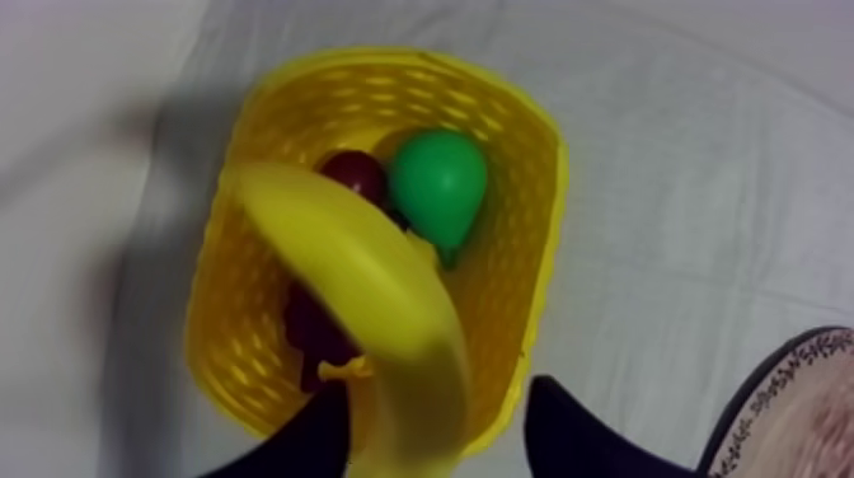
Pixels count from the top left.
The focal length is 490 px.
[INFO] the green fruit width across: 62 mm
